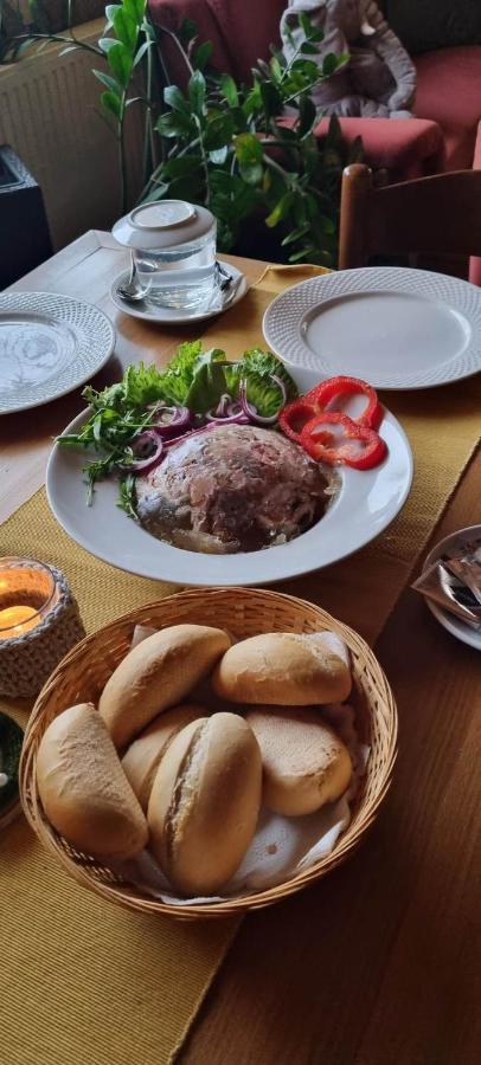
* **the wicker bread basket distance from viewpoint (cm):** 81
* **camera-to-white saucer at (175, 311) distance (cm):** 125
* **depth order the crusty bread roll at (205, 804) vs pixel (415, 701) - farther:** pixel (415, 701)
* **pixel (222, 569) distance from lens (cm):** 88
